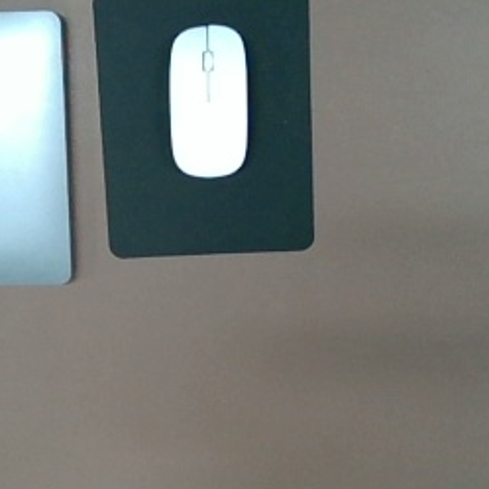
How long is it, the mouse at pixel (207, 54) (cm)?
11.5

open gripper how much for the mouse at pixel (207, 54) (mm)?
60

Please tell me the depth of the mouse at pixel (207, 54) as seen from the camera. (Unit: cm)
57.6

